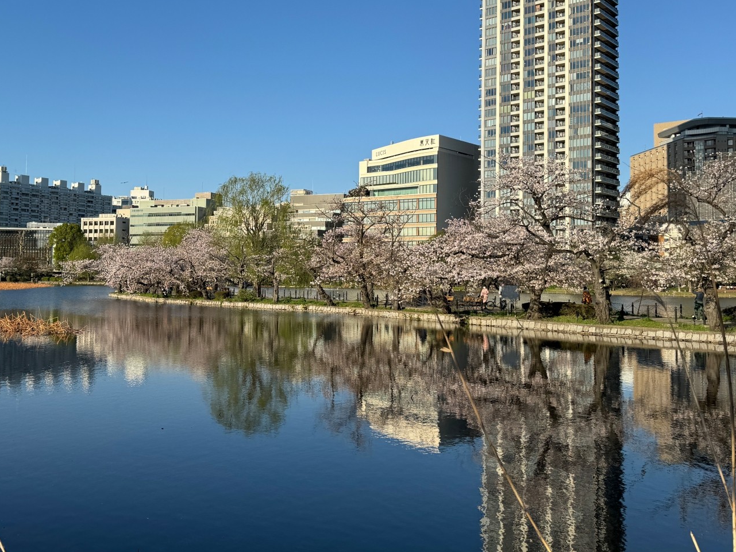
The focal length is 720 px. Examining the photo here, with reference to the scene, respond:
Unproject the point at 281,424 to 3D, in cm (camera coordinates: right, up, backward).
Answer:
(-220, -372, -1818)

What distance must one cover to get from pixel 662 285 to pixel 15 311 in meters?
42.7

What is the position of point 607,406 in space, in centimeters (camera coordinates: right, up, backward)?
(644, -353, -2057)

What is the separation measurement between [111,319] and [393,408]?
3269 cm

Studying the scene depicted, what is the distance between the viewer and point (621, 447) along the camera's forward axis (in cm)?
1659

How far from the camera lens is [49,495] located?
12246 mm

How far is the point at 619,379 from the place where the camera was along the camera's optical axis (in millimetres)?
24967

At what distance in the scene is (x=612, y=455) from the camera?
15889mm

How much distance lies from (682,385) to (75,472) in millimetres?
18700

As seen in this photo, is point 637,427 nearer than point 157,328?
Yes

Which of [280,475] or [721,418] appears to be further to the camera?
[721,418]

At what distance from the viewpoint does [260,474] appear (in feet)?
46.0

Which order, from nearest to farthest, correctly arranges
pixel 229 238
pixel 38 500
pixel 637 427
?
pixel 38 500, pixel 637 427, pixel 229 238

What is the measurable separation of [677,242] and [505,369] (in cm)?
2052

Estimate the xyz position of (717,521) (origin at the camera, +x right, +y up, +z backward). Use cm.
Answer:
(556, -392, -1243)

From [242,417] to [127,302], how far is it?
5493cm

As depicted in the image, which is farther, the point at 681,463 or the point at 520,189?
the point at 520,189

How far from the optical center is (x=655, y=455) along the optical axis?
16129 millimetres

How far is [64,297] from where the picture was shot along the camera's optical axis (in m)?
75.4

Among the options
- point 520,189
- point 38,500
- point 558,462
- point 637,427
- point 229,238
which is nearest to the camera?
point 38,500

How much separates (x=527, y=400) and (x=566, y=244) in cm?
2213

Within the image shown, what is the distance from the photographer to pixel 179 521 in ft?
37.6

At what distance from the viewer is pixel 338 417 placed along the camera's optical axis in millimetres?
18946
